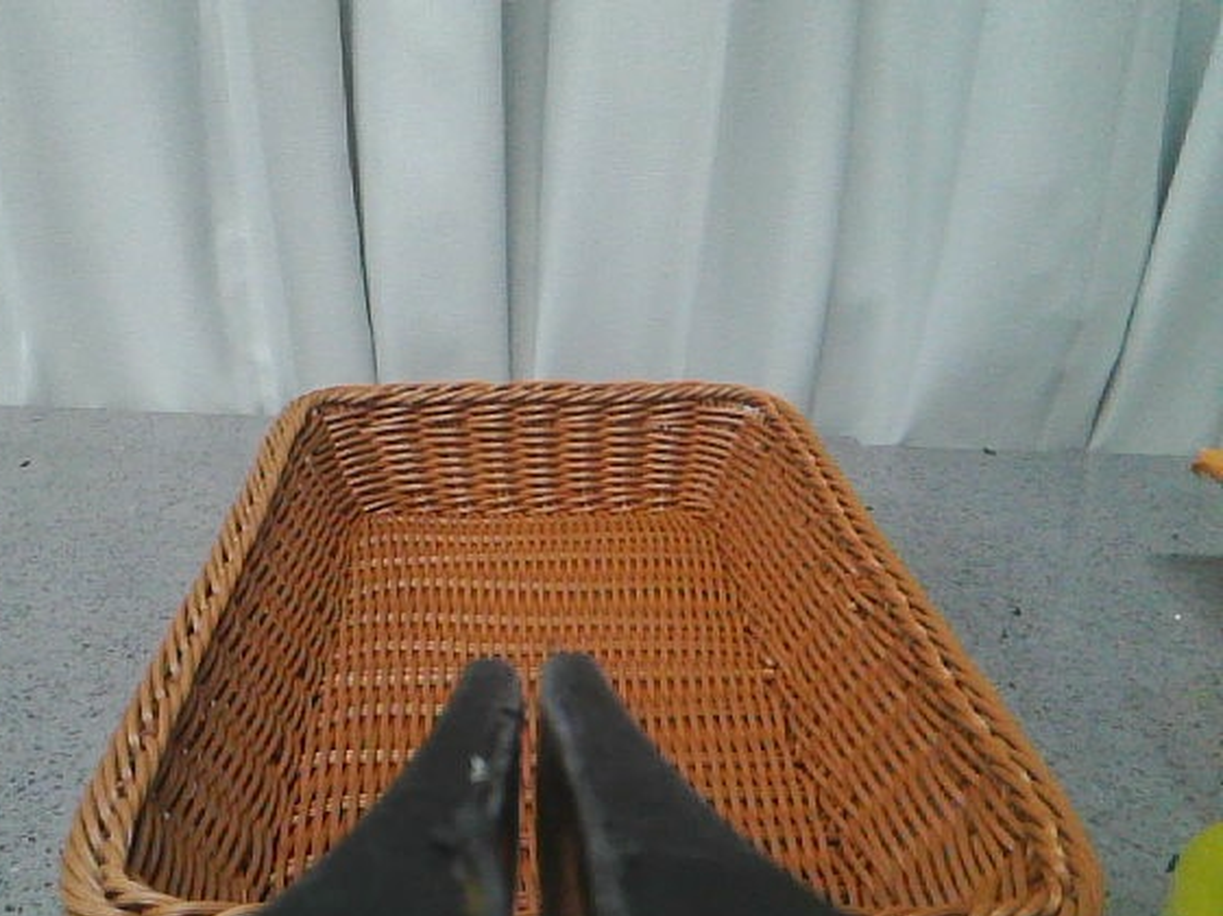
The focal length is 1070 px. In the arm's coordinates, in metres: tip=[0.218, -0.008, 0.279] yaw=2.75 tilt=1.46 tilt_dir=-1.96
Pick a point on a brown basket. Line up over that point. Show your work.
Brown basket: pixel (672, 533)
Where the gripper would land: below the image
Offset right in the image ≈ 0.083 m
Offset up in the image ≈ 0.350 m
Image right, in the arm's axes = (cos(yaw), sin(yaw)) = (cos(2.75), sin(2.75)) = (-0.924, 0.382)
Image up, in the arm's axes = (-sin(yaw), cos(yaw)) = (-0.382, -0.924)
Move = offset right × image right + offset up × image up = 0.083 × (-0.924, 0.382) + 0.350 × (-0.382, -0.924) = (-0.210, -0.292) m
Target = tip + move = (0.218, -0.008) + (-0.210, -0.292) = (0.008, -0.300) m
Distance to move = √((-0.210)² + (-0.292)²) = 0.360 m
Lined up before moving (within 0.02 m)? 0.360 ≥ 0.02, so no
